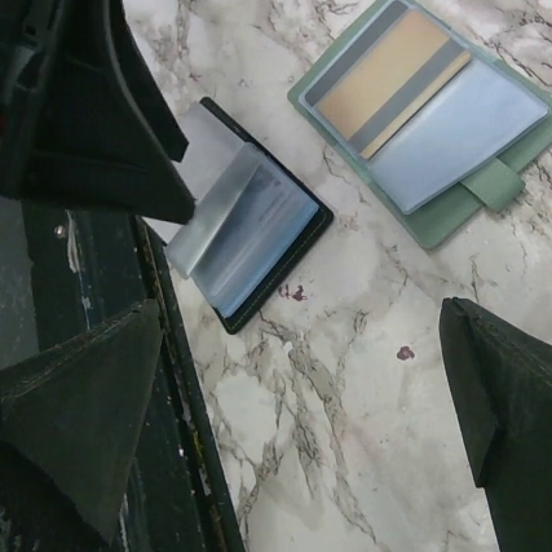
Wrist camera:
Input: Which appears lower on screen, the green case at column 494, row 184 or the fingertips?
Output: The fingertips.
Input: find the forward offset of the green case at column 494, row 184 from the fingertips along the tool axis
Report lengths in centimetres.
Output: 11.4 centimeters.
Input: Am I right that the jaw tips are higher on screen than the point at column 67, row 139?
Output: No.
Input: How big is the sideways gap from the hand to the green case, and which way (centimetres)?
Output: 9.7 centimeters right.
